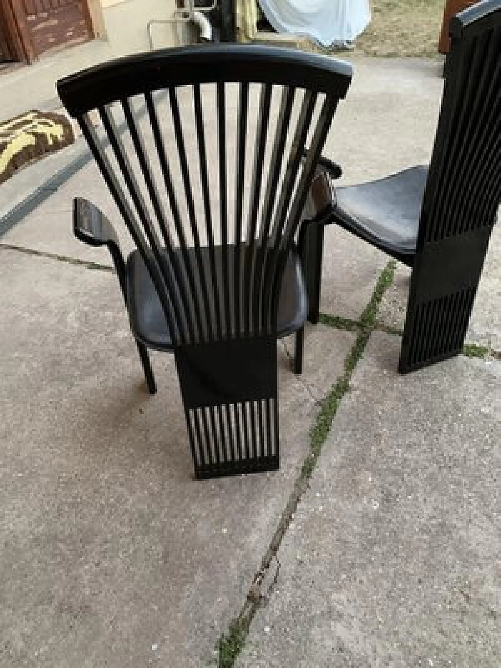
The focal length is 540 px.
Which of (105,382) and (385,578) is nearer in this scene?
(385,578)

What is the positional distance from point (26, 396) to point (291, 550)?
104 cm

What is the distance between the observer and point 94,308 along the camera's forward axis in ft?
7.18

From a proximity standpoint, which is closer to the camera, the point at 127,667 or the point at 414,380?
the point at 127,667

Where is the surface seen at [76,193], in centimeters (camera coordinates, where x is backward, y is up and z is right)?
(-299, 78, -96)

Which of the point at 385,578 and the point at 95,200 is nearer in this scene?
the point at 385,578

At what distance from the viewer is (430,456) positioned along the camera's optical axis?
5.25 ft

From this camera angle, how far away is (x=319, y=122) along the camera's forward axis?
886 mm

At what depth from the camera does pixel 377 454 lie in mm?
1616

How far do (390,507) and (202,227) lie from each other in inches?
62.3

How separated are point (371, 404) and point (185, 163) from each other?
43.7 inches

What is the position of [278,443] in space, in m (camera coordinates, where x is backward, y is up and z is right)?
(-1.53, -0.31, 0.08)

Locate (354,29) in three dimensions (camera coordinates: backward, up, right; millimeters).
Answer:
(-5121, 2882, 980)

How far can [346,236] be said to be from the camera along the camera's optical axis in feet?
8.38

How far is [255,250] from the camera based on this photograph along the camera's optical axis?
1.12 meters

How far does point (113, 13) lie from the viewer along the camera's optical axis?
4027 millimetres

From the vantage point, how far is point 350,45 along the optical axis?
16.8 ft

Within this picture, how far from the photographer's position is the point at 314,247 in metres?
1.88

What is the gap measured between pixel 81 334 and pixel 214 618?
3.86 ft

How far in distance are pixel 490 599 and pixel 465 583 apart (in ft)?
0.20

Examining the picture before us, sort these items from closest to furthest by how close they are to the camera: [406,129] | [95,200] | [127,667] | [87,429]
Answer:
[127,667]
[87,429]
[95,200]
[406,129]

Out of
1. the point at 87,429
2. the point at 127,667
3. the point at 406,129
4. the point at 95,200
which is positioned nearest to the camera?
the point at 127,667

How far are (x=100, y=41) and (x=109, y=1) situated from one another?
0.29 meters
